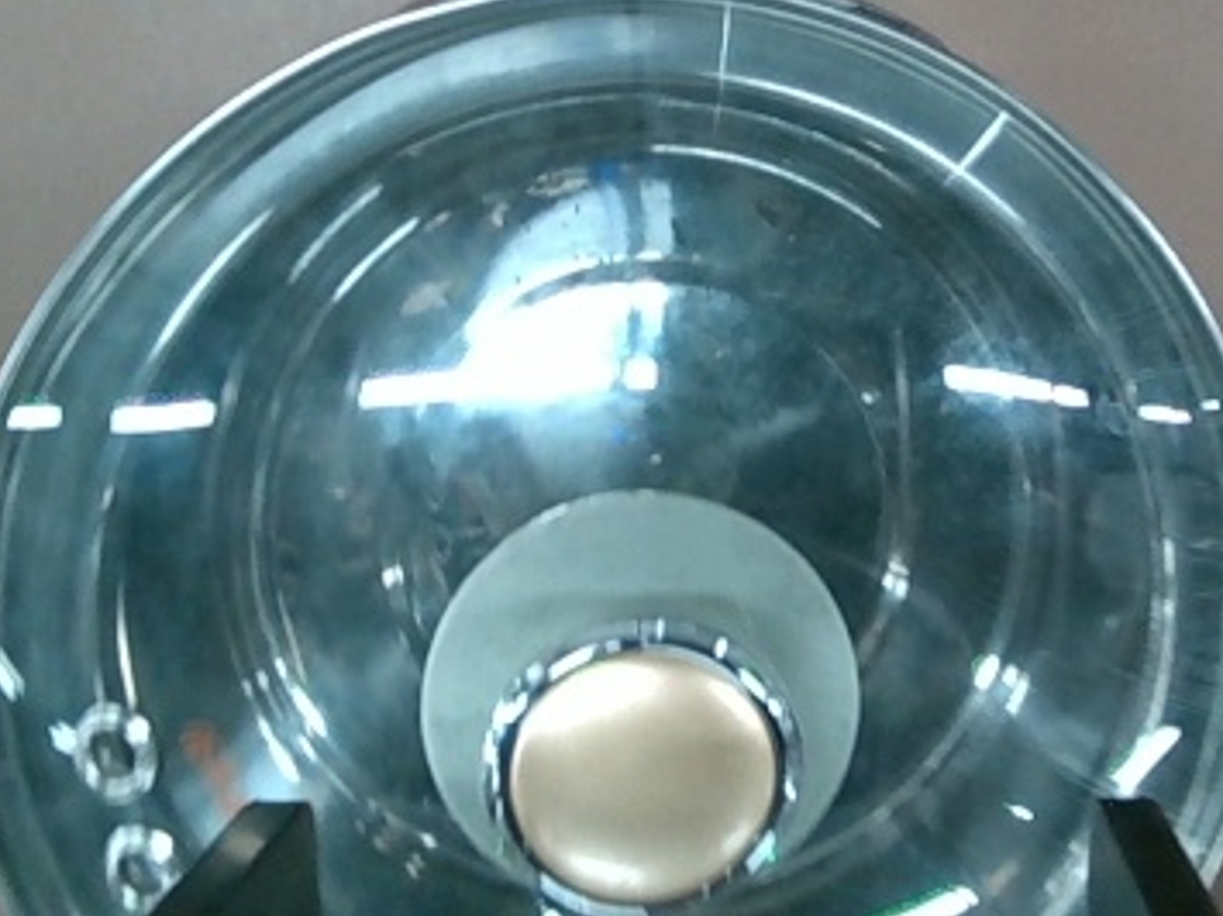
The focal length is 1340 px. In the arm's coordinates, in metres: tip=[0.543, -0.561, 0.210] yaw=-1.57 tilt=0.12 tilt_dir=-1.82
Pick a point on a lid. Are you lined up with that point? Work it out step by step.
Lid: pixel (621, 445)
Where the gripper would land: (694, 727)
Gap right in the picture ≈ -0.010 m
Gap up in the picture ≈ 0.028 m
Picture right, in the arm's axes = (cos(yaw), sin(yaw)) = (cos(-1.57), sin(-1.57)) = (0.001, -1.000)
Picture up, in the arm's axes = (-sin(yaw), cos(yaw)) = (1.000, 0.001)
Move = gap right * picture right + gap up * picture up = -0.010 * (0.001, -1.000) + 0.028 * (1.000, 0.001) = (0.028, 0.010) m
Target = tip + move = (0.543, -0.561) + (0.028, 0.010) = (0.571, -0.551) m
Distance to move = sqrt(0.028^2 + 0.010^2) = 0.030 m
Lined up (within 0.02 m)? 0.030 >= 0.02, so no
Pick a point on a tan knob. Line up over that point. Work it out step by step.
Tan knob: pixel (645, 755)
Where the gripper would land: (694, 727)
Gap right in the picture ≈ -0.007 m
Gap up in the picture ≈ -0.004 m
Picture right, in the arm's axes = (cos(yaw), sin(yaw)) = (cos(-1.57), sin(-1.57)) = (0.001, -1.000)
Picture up, in the arm's axes = (-sin(yaw), cos(yaw)) = (1.000, 0.001)
Move = gap right * picture right + gap up * picture up = -0.007 * (0.001, -1.000) + (-0.004) * (1.000, 0.001) = (-0.004, 0.007) m
Target = tip + move = (0.543, -0.561) + (-0.004, 0.007) = (0.539, -0.554) m
Distance to move = sqrt((-0.004)^2 + 0.007^2) = 0.008 m
Lined up before moving (within 0.02 m)? 0.008 < 0.02, so yes
